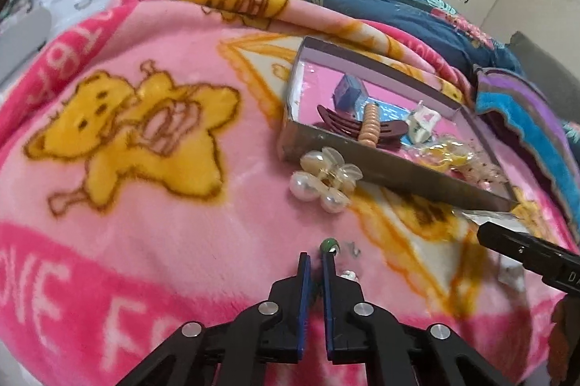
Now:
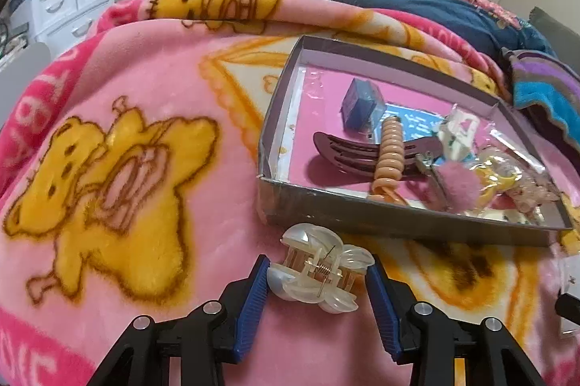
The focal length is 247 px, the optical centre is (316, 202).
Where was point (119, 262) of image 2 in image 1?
[163, 174]
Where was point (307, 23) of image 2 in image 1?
[307, 26]
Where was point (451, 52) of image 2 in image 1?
[426, 64]
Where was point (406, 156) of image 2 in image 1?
[381, 131]
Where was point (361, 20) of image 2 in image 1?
[352, 29]
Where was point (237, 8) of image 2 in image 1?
[250, 4]
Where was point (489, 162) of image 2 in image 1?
[446, 144]
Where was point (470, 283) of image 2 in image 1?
[429, 222]
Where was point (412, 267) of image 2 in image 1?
[385, 202]
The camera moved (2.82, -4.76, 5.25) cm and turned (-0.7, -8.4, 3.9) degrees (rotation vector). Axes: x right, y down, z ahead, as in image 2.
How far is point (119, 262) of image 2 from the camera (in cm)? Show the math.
Same point in image 1: (163, 174)
Lens distortion: too large to triangulate
Depth ≈ 10.0 cm
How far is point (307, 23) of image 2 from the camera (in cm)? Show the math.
Same point in image 1: (307, 26)
Lens distortion: too large to triangulate
Depth ≈ 32.4 cm
